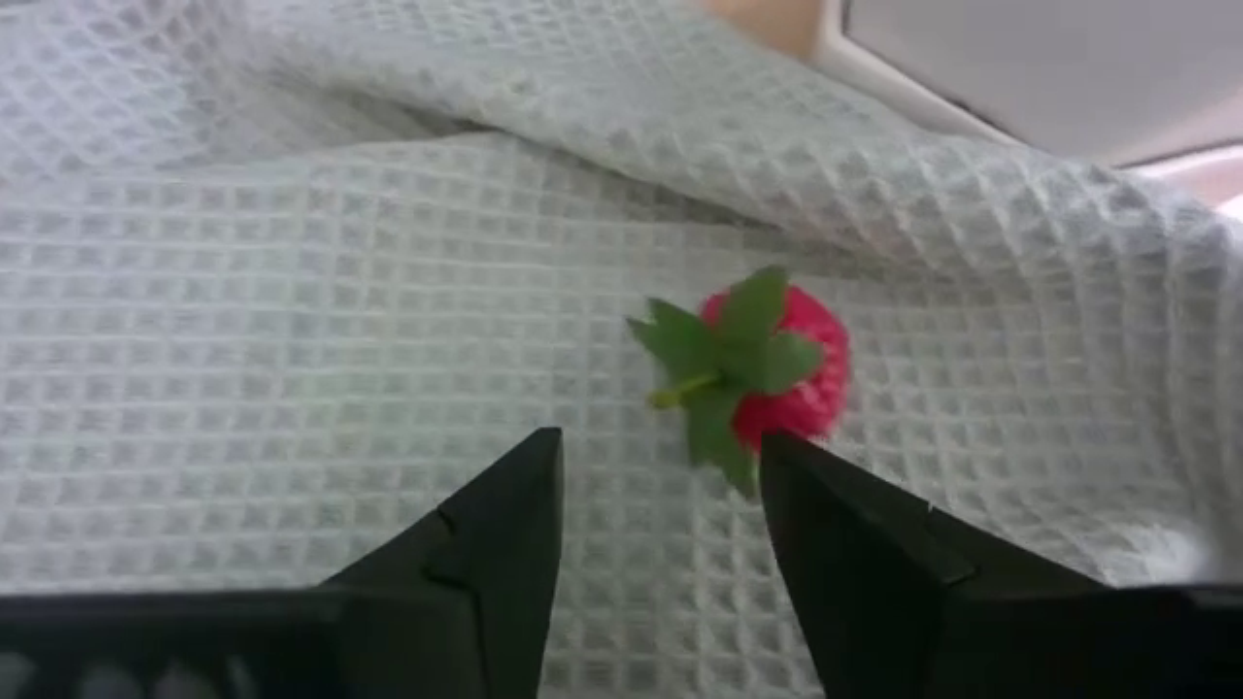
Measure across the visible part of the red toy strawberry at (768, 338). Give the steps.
Real size ≈ 3.2 cm
Opposite edges: (685, 411), (814, 299)
Size in pixels = √((814 − 685)² + (411 − 299)²) = 171 px
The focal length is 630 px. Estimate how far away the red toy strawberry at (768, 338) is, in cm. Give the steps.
Depth = focal length × real size / size in pixels = 630 × 3.2 / 171 = 11.8 cm
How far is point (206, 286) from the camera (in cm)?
13.0
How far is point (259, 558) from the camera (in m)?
0.113
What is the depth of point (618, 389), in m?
0.129
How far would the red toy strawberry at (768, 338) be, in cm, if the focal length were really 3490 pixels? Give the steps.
Depth = focal length × real size / size in pixels = 3490 × 3.2 / 171 = 65.3 cm
